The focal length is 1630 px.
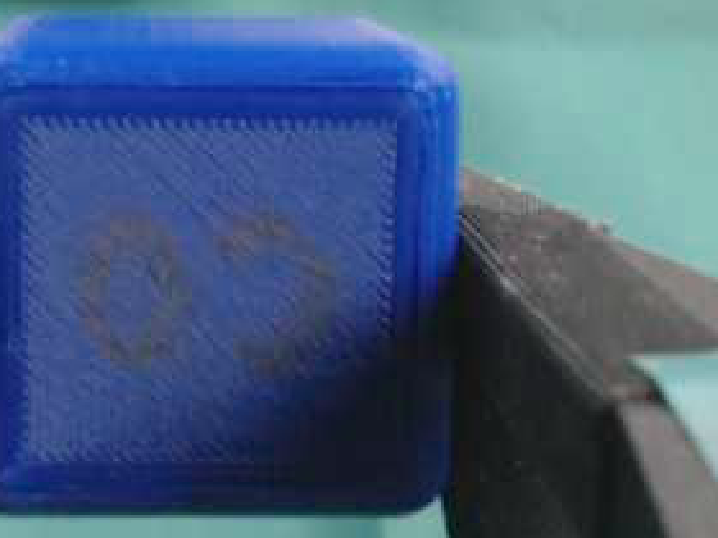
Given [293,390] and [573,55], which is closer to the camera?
[293,390]

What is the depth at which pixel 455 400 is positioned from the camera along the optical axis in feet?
0.48

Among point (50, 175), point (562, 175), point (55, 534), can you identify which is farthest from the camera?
point (562, 175)

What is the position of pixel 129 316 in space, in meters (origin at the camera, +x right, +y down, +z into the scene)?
(-0.019, 0.004, 0.138)

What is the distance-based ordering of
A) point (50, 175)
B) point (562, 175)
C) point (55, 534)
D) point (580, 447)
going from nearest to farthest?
point (580, 447) → point (50, 175) → point (55, 534) → point (562, 175)

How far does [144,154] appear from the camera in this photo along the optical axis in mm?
135

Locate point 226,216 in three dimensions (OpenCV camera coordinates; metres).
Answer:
(-0.011, -0.004, 0.137)

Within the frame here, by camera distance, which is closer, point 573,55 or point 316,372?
point 316,372

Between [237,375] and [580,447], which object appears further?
[237,375]

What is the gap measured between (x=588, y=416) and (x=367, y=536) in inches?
14.01

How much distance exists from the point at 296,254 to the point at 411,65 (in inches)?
0.73

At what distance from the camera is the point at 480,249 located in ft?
0.46

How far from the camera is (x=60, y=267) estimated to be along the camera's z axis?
0.448ft

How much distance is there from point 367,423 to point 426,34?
45.2cm

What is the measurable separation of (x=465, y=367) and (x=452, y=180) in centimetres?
1.7

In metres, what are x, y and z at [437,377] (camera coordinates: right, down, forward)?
(0.007, 0.009, 0.143)

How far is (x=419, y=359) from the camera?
14.2 cm

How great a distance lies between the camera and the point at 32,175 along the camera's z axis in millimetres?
134

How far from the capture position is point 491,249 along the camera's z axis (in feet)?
0.45

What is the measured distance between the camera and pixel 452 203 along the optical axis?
0.462 ft

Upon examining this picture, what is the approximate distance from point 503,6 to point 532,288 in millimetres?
480

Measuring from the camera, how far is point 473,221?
14.6 cm
